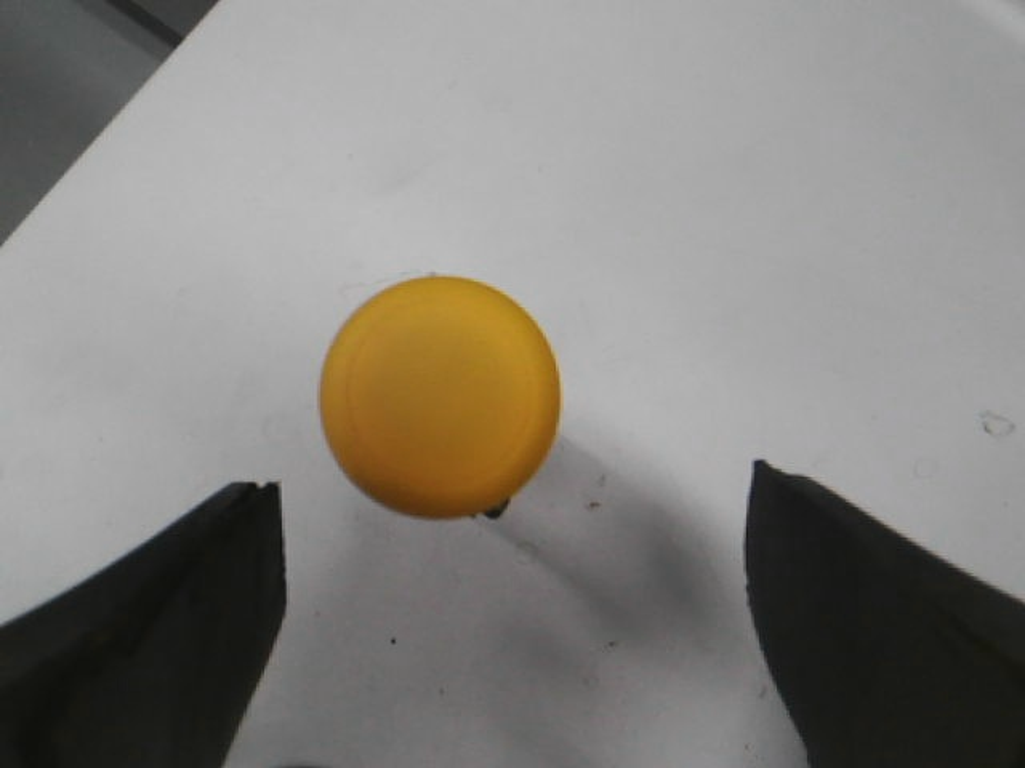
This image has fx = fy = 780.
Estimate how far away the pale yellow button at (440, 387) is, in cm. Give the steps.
True size ~ 3.8 cm
Endpoints: (440, 277), (440, 517)
Size in the image = 517 - 277 = 240 px
Distance from the camera = focal length * true size / size in the image = 780 * 3.8 / 240 = 12.3 cm
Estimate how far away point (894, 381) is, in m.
0.209
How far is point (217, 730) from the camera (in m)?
0.092
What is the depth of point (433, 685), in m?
0.187
